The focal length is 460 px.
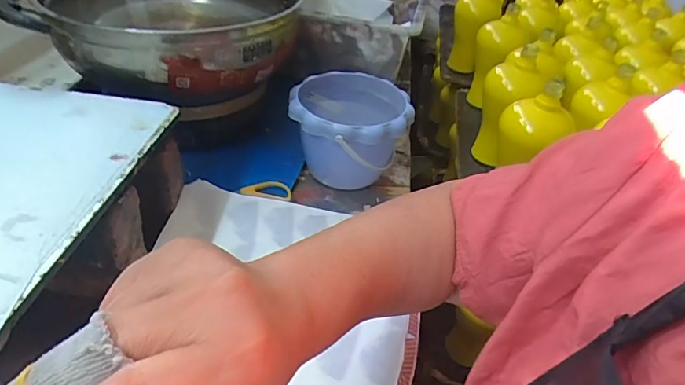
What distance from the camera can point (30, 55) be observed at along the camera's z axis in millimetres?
740

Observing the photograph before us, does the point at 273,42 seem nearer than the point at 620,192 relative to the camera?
No

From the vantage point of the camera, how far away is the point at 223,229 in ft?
1.770

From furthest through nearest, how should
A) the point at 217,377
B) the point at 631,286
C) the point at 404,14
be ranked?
1. the point at 404,14
2. the point at 631,286
3. the point at 217,377

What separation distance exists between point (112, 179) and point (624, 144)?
375mm

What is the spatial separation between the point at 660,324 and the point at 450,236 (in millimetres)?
154

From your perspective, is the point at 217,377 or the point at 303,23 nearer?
the point at 217,377

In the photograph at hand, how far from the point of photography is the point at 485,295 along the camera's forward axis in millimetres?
331

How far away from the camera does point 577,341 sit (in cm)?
24.3

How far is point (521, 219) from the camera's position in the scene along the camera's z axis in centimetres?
29.4

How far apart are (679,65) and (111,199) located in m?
0.914

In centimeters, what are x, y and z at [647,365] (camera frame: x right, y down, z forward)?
(13.3, 7.6, 20.3)

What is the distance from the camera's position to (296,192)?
2.012ft

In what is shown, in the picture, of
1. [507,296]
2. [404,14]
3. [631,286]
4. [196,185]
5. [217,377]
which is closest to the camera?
[217,377]

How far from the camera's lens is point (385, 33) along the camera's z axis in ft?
2.543

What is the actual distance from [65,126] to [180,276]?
36.2cm

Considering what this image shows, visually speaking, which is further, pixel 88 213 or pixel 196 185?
pixel 196 185

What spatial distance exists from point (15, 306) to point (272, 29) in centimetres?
37.8

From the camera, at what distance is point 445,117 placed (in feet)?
4.481

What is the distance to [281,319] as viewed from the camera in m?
0.204

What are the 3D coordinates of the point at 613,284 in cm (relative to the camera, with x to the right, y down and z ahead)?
(13.5, 4.6, 23.1)

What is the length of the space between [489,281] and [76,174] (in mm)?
347

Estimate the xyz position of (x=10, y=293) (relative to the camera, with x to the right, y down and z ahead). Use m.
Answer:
(-0.217, 0.066, 0.304)
